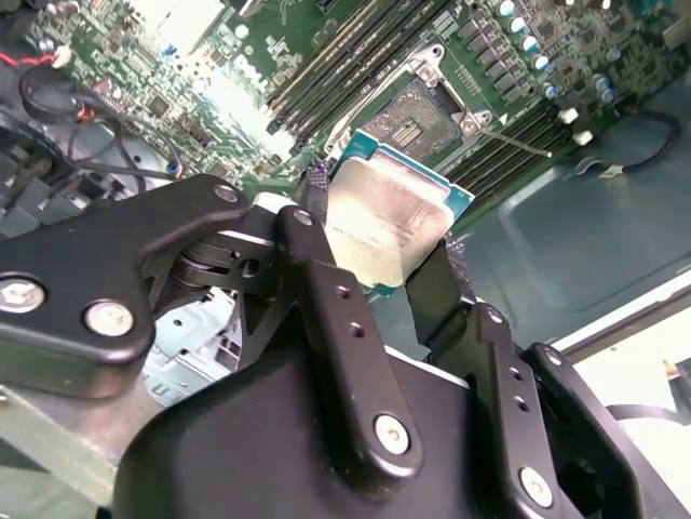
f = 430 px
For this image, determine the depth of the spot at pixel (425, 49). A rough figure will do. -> 270 mm
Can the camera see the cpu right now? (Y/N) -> Y
